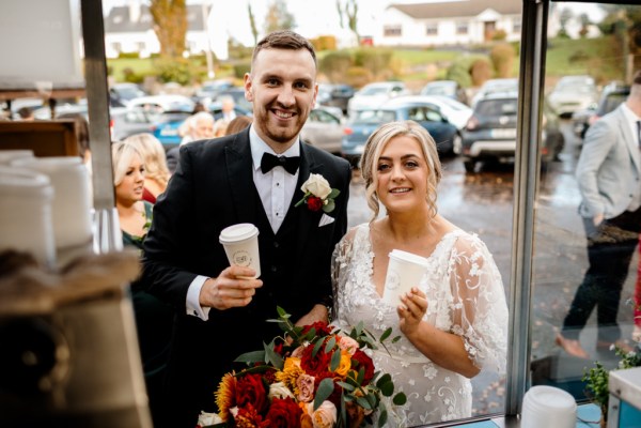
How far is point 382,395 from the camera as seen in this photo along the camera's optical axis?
1.62 meters

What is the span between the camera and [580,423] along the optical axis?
1.82 metres

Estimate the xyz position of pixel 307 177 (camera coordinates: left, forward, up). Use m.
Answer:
(0.05, 2.23, 0.14)

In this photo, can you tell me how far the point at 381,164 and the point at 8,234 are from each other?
5.72 feet

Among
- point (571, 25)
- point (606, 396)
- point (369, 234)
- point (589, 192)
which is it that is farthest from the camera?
point (571, 25)

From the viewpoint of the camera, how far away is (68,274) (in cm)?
58

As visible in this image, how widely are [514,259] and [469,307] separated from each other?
0.28 m

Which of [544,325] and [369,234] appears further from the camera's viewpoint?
[544,325]

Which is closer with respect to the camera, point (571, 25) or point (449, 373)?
point (449, 373)

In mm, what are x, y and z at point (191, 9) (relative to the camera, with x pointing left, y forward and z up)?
(3303, 15062, 5249)

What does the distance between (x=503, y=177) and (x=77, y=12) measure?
1129 centimetres

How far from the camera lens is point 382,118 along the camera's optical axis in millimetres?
10375

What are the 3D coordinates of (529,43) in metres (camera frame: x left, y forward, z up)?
(-0.66, 1.86, 0.54)

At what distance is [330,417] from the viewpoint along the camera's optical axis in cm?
142

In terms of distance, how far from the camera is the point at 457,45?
68.6 ft

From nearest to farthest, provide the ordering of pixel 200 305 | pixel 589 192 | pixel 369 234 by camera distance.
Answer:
pixel 200 305, pixel 369 234, pixel 589 192

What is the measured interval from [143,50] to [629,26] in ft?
43.9

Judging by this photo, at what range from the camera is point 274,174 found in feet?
7.20

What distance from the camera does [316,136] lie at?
1003 centimetres

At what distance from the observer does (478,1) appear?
2.30m

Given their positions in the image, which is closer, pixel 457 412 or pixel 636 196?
pixel 457 412

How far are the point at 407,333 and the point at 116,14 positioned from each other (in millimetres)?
15302

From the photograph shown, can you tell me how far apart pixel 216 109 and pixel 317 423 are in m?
10.9
